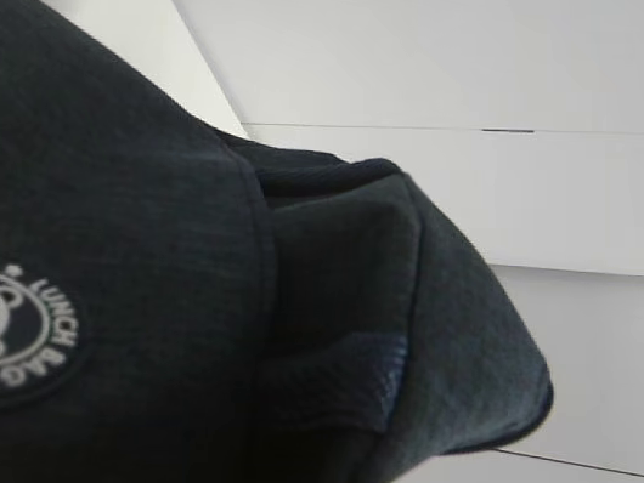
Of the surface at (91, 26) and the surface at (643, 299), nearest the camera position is the surface at (91, 26).
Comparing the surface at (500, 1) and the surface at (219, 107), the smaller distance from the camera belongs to the surface at (500, 1).
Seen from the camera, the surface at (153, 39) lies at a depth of 0.408 m.
